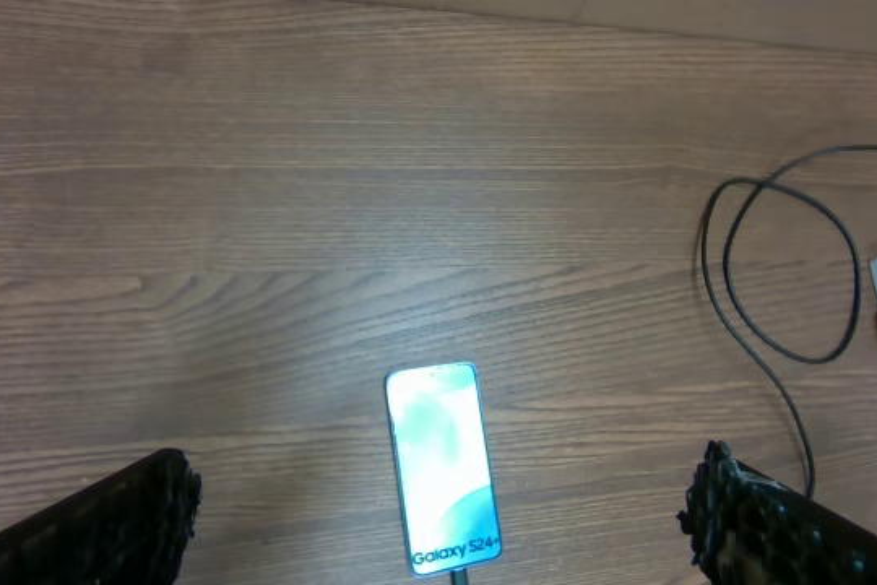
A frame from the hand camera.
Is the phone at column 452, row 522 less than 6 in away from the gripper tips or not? no
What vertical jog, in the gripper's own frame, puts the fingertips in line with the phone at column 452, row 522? down 10.6 in
